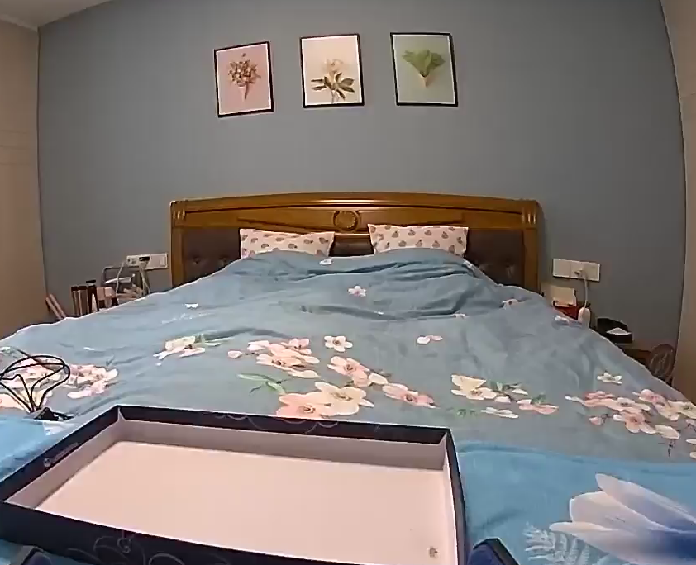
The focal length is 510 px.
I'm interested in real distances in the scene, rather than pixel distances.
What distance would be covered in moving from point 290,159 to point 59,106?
1.503m

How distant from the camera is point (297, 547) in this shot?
0.272 metres

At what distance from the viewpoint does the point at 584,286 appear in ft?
7.744

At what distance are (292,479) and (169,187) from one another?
8.213 ft

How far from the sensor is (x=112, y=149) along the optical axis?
102.91 inches

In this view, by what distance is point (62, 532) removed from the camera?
9.11 inches

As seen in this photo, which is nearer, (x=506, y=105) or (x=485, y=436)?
(x=485, y=436)

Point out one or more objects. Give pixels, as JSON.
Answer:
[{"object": "bed", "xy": [421, 334]}]

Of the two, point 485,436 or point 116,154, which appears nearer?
point 485,436

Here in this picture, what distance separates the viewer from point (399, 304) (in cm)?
175.5

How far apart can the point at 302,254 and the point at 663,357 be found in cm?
190.3

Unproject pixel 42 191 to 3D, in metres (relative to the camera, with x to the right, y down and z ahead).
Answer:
(-1.813, -0.664, 2.703)

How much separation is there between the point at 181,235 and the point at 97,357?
1525 millimetres

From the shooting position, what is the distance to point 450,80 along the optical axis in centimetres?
235.1

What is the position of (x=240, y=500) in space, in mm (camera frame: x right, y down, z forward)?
(-73, 151, 323)

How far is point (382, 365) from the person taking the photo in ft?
3.229

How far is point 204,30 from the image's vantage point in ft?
8.129

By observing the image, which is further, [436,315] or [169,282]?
[169,282]
